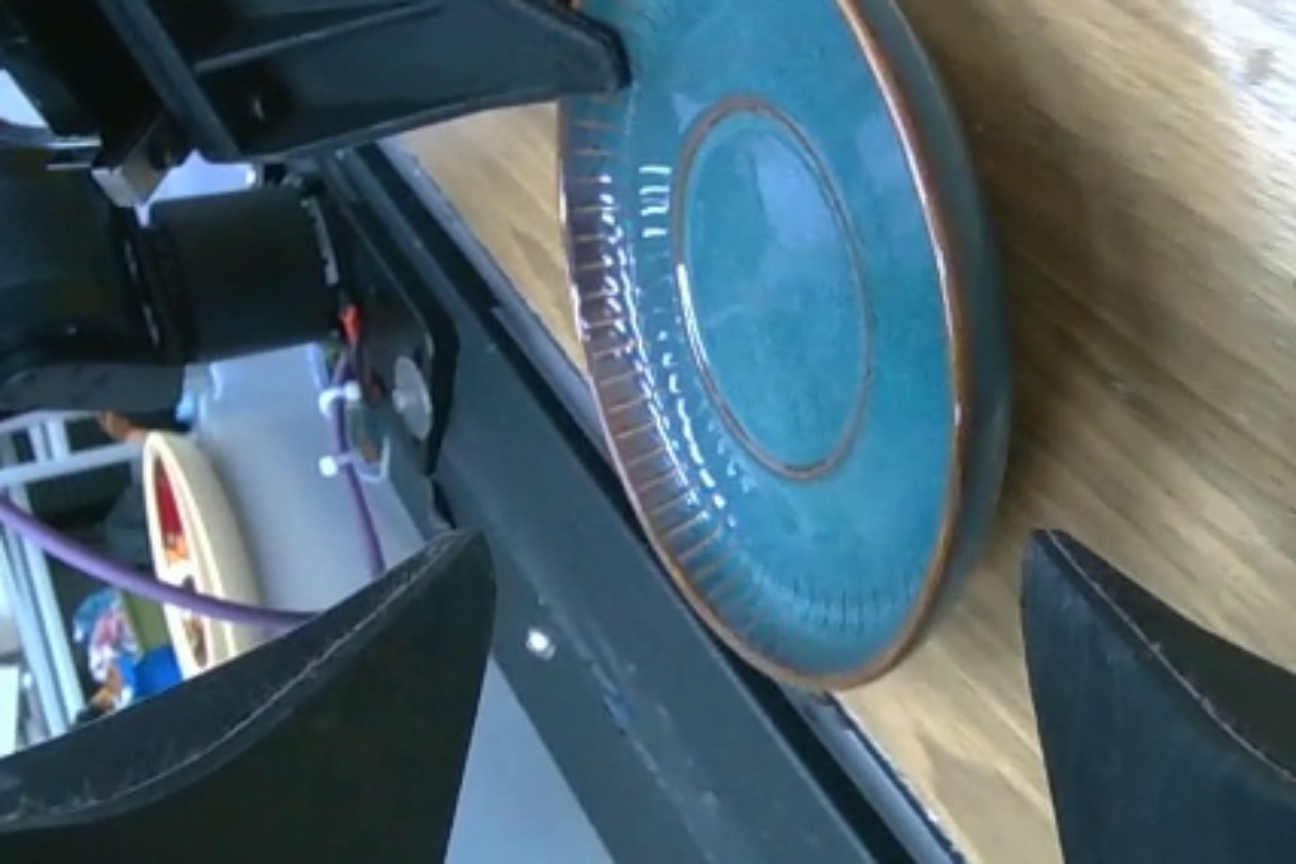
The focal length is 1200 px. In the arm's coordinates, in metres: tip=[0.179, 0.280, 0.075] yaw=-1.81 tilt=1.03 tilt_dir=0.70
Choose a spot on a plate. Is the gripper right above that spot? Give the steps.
Plate: pixel (780, 269)
Going straight down, the gripper lands at: (962, 483)
Offset right in the picture ≈ -0.063 m
Offset up in the picture ≈ 0.018 m
Picture right, in the arm's axes = (cos(yaw), sin(yaw)) = (cos(-1.81), sin(-1.81)) = (-0.237, -0.972)
Picture up, in the arm's axes = (-sin(yaw), cos(yaw)) = (0.972, -0.237)
Move = offset right × picture right + offset up × picture up = -0.063 × (-0.237, -0.972) + 0.018 × (0.972, -0.237) = (0.032, 0.057) m
Goal = tip + move = (0.179, 0.280) + (0.032, 0.057) = (0.211, 0.337) m
Length of the move = √(0.032² + 0.057²) = 0.065 m
Lined up (within 0.02 m)? 0.065 ≥ 0.02, so no
